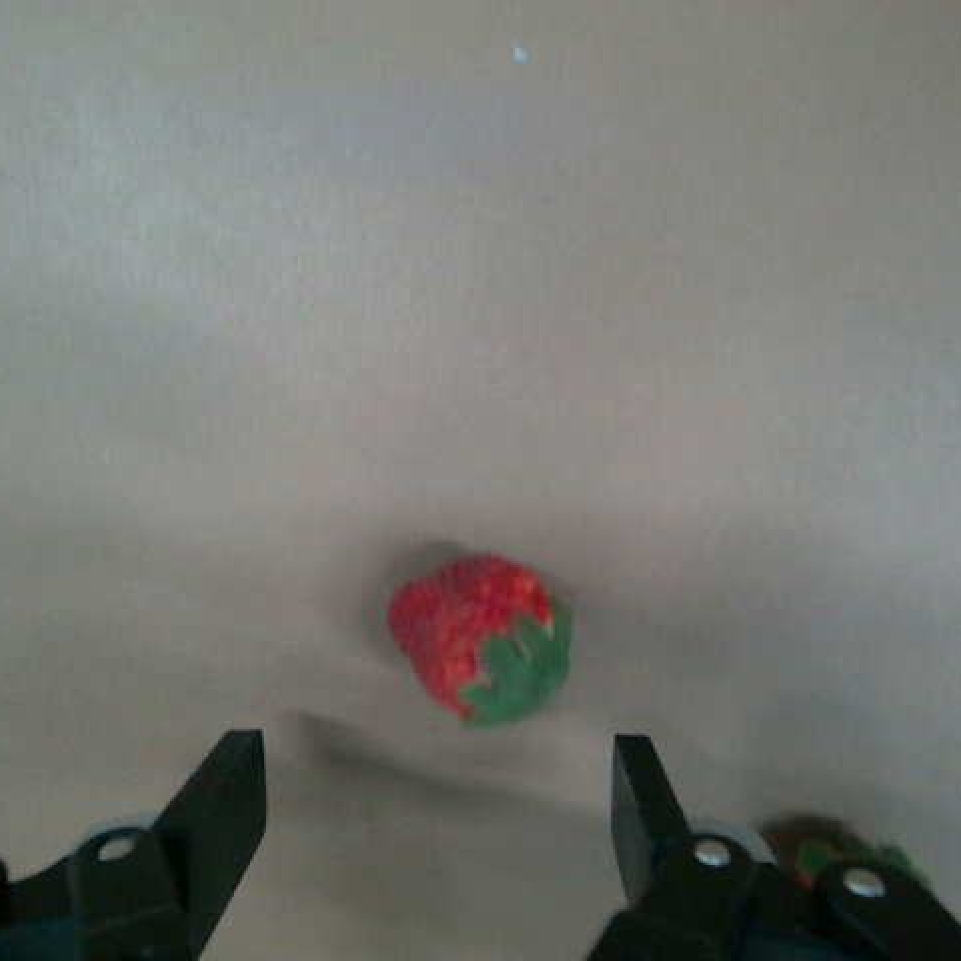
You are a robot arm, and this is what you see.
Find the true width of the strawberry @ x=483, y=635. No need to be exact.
3 centimetres
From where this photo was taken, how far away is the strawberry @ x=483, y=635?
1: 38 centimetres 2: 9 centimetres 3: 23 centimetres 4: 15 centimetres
4
